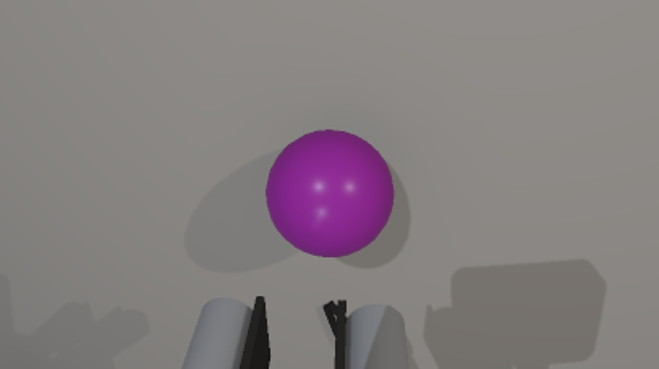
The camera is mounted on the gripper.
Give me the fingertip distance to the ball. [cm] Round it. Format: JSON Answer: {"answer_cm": 5}
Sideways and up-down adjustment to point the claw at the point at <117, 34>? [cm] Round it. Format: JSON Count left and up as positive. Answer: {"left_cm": 8, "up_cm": 4}
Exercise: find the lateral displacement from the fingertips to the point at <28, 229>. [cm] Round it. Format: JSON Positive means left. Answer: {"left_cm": 17}
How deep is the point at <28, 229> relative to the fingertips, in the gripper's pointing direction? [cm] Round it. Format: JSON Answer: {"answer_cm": 13}
